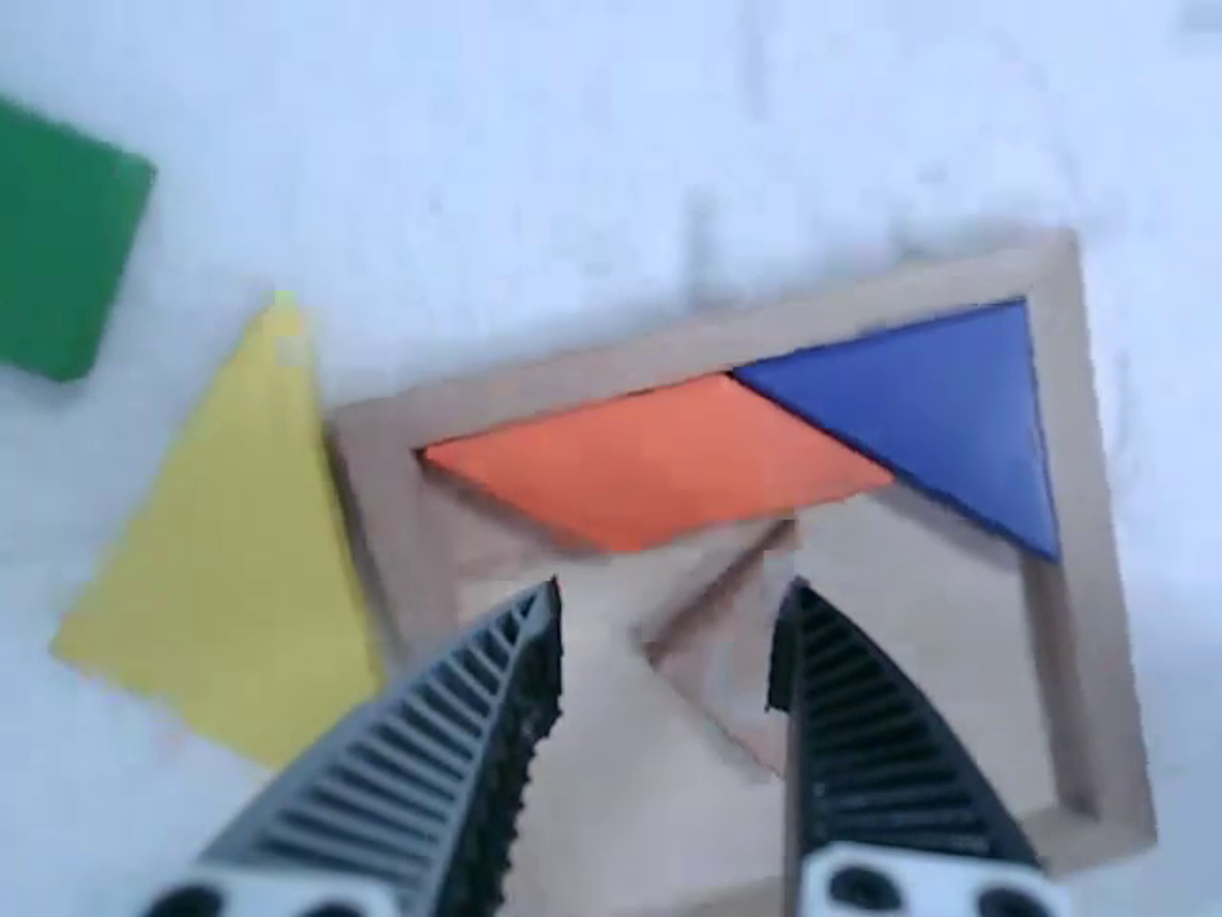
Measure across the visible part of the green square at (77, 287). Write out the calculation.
Physical size ≈ 3.5 cm
Opposite edges: (77, 130), (77, 377)
Size in pixels = 377 - 130 = 247 px
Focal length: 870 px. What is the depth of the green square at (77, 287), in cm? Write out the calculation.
Depth = focal length * physical size / size in pixels = 870 * 3.5 / 247 = 12.3 cm
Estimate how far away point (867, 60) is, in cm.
12.6
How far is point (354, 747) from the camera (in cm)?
9.5
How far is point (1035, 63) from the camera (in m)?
0.127
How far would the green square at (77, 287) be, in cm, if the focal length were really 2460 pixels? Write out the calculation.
Depth = focal length * physical size / size in pixels = 2460 * 3.5 / 247 = 34.9 cm
